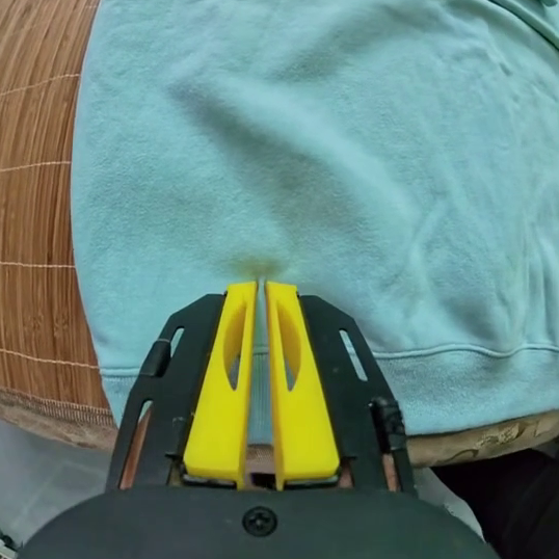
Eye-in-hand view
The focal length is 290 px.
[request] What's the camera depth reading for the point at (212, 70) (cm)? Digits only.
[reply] 14.2
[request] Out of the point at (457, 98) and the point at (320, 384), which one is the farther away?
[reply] point at (457, 98)
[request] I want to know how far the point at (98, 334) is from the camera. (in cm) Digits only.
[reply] 14.3
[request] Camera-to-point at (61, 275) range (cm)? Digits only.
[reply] 15.1
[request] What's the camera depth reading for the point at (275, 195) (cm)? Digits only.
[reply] 15.1
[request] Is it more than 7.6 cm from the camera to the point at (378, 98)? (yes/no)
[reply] Yes.
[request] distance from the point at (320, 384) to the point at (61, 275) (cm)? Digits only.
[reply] 16.7
